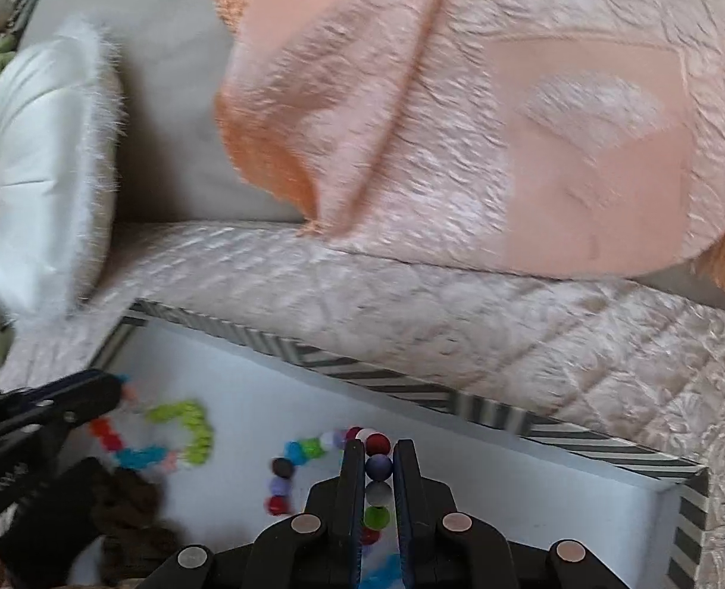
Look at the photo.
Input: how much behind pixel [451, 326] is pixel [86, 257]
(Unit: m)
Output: 0.075
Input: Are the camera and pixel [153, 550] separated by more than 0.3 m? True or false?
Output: False.
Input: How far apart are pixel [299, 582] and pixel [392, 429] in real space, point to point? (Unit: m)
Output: 0.107
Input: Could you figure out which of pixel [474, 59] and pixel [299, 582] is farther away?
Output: pixel [474, 59]
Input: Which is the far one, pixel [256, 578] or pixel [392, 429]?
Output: pixel [392, 429]
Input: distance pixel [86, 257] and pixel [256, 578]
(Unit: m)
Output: 0.341
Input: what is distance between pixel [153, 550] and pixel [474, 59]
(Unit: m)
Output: 0.292
